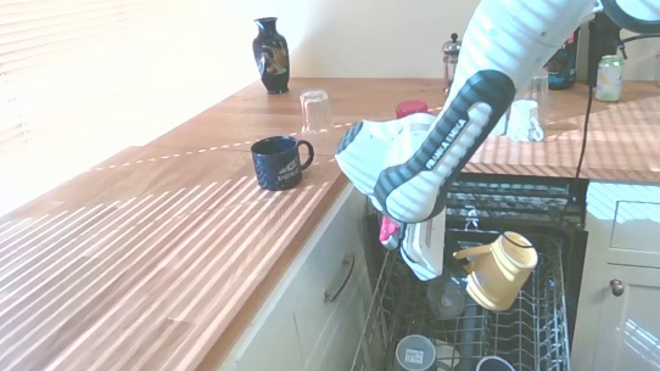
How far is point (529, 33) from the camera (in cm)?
56.4
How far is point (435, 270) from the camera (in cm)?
77.7
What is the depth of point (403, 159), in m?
0.661
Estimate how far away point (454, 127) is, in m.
0.596
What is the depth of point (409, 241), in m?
0.773
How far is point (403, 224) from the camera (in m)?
0.788
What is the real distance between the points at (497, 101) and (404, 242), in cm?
30.1
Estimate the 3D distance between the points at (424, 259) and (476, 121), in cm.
28.0
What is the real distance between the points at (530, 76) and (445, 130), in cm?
12.3
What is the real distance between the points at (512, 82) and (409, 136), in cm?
18.6
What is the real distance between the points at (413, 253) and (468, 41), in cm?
34.7
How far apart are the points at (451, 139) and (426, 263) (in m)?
0.256
